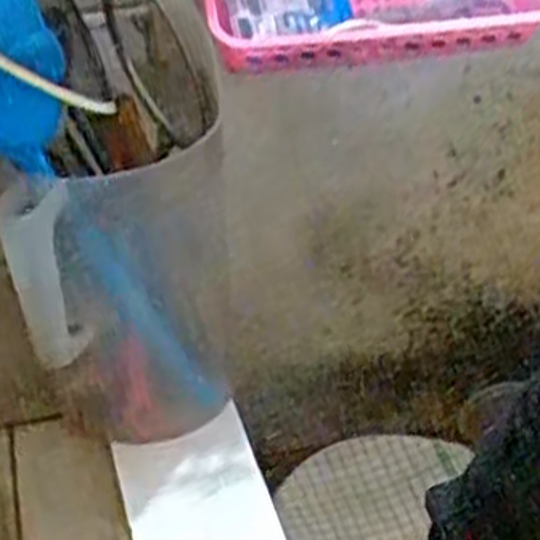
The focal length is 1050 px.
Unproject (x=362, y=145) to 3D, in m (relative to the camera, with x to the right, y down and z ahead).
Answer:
(0.090, -0.121, 1.029)

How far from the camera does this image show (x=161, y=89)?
2.892 feet

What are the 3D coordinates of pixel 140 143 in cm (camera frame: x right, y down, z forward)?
(-9.7, -9.5, 81.8)

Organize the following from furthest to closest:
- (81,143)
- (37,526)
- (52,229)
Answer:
(37,526)
(81,143)
(52,229)

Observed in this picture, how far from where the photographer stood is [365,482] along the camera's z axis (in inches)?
39.12

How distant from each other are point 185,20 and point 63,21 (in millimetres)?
149

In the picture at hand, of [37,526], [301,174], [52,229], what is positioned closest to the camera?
[52,229]

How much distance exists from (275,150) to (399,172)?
130mm

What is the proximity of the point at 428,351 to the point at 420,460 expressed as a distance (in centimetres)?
20.7

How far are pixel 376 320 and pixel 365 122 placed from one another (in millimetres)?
243

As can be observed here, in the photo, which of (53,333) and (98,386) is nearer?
(53,333)

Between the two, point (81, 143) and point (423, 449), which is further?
point (423, 449)

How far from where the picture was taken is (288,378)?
3.827 ft

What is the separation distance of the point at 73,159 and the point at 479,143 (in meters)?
0.43

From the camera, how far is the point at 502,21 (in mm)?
805

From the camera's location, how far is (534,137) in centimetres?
103.3

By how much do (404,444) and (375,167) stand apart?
10.81 inches

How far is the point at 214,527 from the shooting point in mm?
785

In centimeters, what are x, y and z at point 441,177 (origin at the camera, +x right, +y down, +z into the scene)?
(17.2, -9.3, 105.8)

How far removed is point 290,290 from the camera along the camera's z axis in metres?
1.11

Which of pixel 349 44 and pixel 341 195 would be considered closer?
pixel 349 44

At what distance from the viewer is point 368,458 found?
1.01 meters

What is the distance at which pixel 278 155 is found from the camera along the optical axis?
3.355ft
